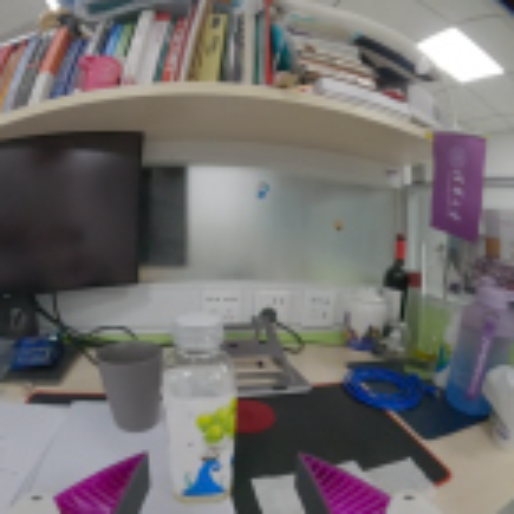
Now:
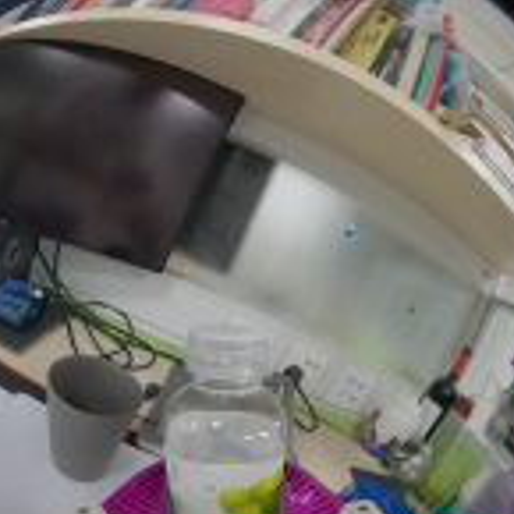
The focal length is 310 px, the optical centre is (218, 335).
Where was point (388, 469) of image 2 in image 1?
[380, 356]
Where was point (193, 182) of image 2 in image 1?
[133, 209]
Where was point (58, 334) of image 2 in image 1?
[81, 361]
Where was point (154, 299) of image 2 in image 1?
[141, 306]
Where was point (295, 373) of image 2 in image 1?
[270, 313]
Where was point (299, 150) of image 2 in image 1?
[199, 151]
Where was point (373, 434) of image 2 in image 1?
[353, 332]
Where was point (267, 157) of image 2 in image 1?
[178, 166]
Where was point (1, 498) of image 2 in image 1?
[91, 463]
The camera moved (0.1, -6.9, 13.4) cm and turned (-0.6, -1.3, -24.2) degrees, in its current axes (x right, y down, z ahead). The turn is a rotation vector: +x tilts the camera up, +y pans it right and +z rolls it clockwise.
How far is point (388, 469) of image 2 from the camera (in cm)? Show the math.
Same point in image 1: (380, 356)
Lens distortion: too large to triangulate
Depth by eye ≈ 49.2 cm
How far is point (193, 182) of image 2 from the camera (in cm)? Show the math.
Same point in image 1: (133, 209)
Lens distortion: too large to triangulate
Depth by eye ≈ 42.0 cm
